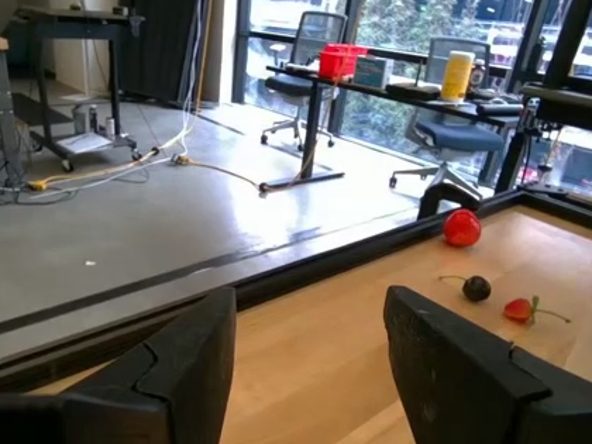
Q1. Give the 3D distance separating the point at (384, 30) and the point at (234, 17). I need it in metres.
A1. About 1.33 m.

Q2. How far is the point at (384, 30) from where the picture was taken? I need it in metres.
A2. About 3.33 m.

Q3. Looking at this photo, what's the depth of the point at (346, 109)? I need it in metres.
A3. About 3.61 m.

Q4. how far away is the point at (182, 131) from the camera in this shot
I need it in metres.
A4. About 3.33 m.

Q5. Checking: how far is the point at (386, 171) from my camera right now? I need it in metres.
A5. About 3.16 m.

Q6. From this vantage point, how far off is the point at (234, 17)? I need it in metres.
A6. About 3.89 m.

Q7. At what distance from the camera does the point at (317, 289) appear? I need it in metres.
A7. About 0.44 m.

